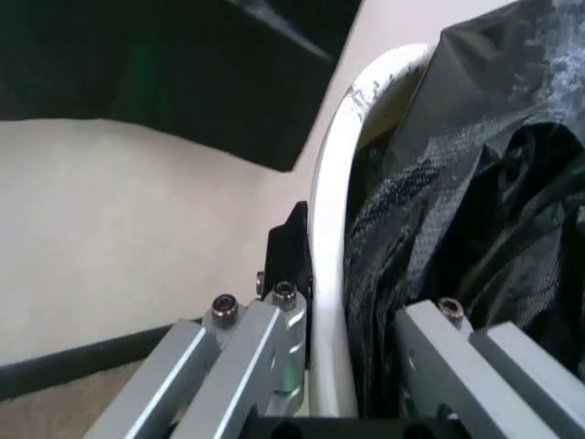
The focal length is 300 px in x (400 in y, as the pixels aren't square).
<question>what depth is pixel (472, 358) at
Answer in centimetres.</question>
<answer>6.5 cm.</answer>
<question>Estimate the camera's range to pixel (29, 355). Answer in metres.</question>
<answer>0.395 m.</answer>
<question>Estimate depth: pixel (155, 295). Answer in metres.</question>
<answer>0.468 m.</answer>
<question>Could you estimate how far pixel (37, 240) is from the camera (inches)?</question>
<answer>12.6 in.</answer>
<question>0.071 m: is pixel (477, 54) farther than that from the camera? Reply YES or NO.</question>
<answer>YES.</answer>
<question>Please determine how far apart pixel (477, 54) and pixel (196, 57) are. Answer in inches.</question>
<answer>9.3 in.</answer>
